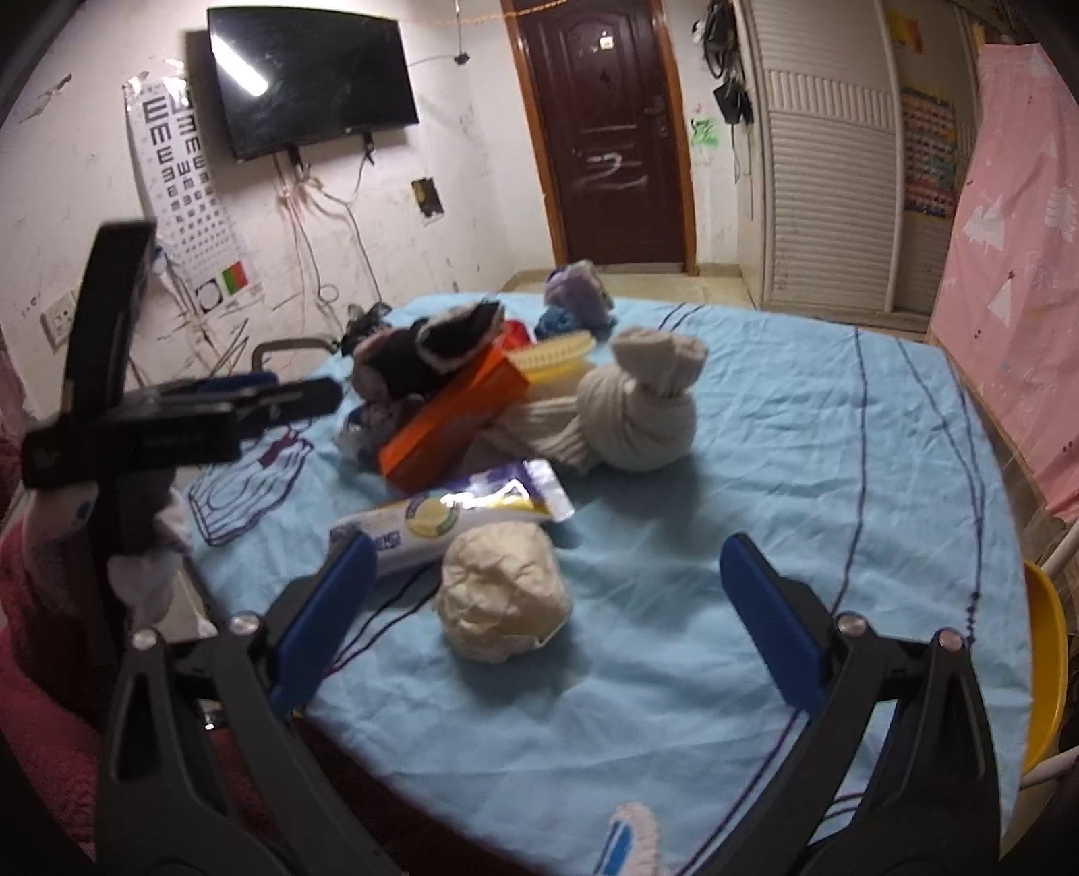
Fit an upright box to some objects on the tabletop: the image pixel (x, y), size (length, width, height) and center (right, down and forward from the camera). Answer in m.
- crumpled paper ball: [502, 594]; [0.047, 0.047, 0.036]; [-0.014, 0.060, 0.147] m

